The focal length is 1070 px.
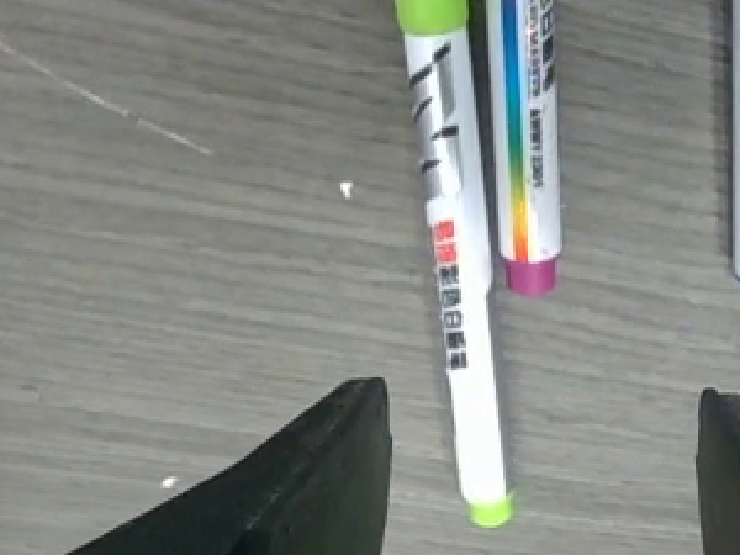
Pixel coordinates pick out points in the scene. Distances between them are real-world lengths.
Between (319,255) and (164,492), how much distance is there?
62 mm

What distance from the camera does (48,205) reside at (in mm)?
192

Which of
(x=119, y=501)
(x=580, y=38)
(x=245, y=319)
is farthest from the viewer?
(x=119, y=501)

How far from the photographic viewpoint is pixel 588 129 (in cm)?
18.0

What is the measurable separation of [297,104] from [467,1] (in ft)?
0.11

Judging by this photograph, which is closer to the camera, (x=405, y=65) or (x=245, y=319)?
(x=405, y=65)

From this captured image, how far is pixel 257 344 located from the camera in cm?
20.3

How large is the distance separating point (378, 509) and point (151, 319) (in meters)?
0.08

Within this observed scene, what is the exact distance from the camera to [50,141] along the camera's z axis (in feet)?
0.61

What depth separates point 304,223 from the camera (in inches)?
7.50

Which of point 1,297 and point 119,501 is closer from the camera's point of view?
point 1,297

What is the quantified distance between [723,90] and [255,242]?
3.37 inches

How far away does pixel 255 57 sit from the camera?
0.18 meters

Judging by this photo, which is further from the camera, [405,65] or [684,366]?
[684,366]

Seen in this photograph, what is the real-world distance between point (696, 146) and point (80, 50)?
10.2cm

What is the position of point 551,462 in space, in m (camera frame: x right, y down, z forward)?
(0.037, 0.038, 0.214)

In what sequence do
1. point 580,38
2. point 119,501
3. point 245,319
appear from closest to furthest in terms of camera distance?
1. point 580,38
2. point 245,319
3. point 119,501

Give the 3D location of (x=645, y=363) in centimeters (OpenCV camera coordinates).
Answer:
(5.4, 1.7, 20.1)

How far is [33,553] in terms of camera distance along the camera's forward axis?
0.751 ft

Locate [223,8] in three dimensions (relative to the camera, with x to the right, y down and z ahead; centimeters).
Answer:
(-2.2, -4.2, 17.4)

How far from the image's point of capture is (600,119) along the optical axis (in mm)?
178

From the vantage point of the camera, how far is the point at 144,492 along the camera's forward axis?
0.22 metres
